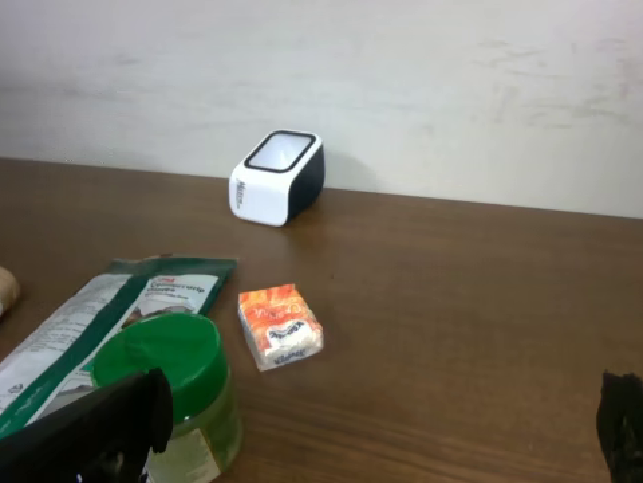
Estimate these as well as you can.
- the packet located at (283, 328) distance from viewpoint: 33.8 centimetres.
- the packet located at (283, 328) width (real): 5.3 centimetres.
